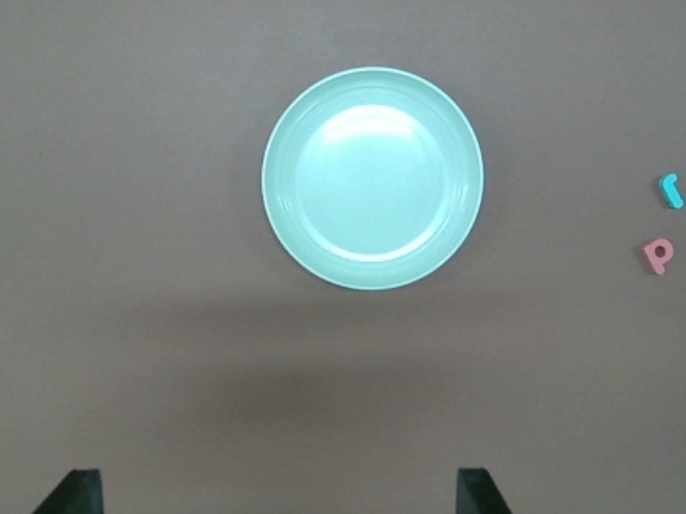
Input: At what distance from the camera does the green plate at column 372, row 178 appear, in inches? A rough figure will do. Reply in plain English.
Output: Measured from the camera, the green plate at column 372, row 178 is 22 inches away.
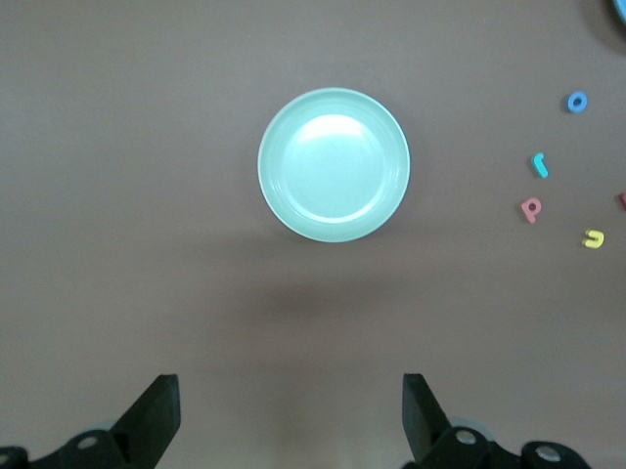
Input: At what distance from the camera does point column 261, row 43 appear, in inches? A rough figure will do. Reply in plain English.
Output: Measured from the camera, point column 261, row 43 is 19 inches away.
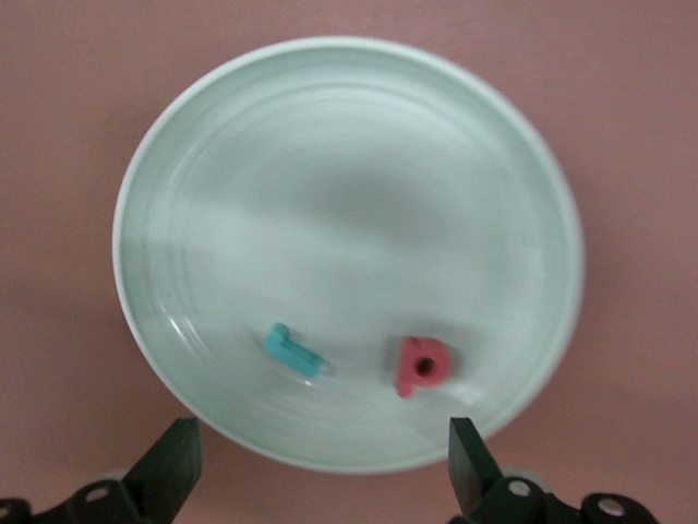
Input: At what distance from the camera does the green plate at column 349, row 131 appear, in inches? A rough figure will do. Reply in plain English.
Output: Measured from the camera, the green plate at column 349, row 131 is 7 inches away.
